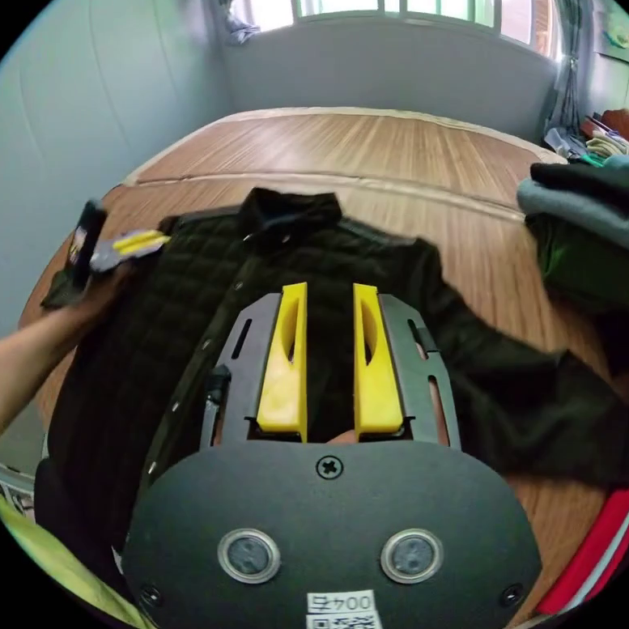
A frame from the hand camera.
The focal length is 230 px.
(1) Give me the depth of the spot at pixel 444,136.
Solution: 0.557 m.
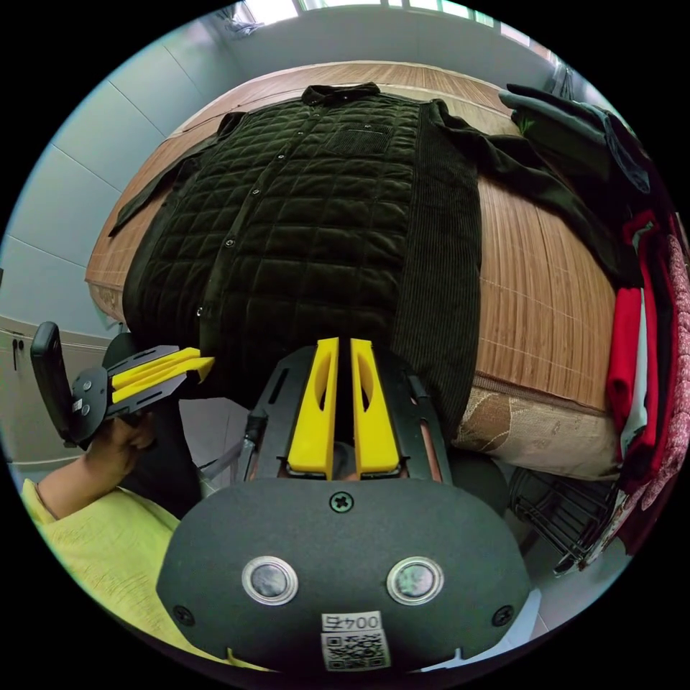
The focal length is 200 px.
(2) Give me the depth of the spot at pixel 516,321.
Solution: 0.173 m.
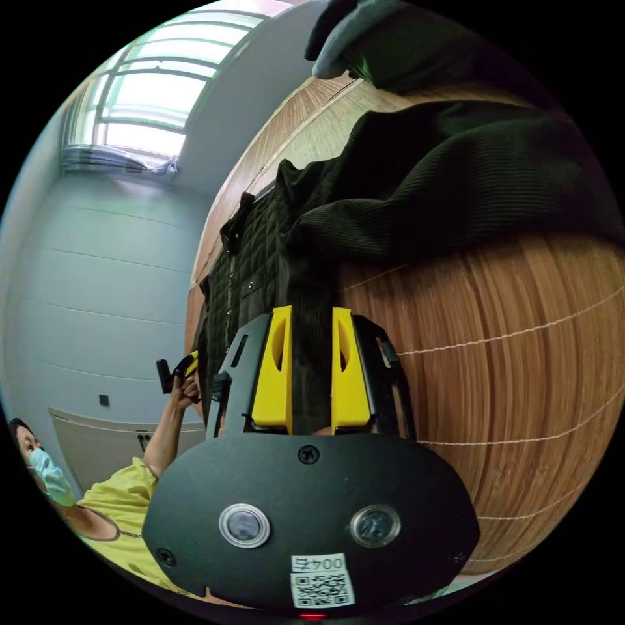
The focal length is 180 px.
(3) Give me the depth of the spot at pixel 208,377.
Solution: 0.484 m.
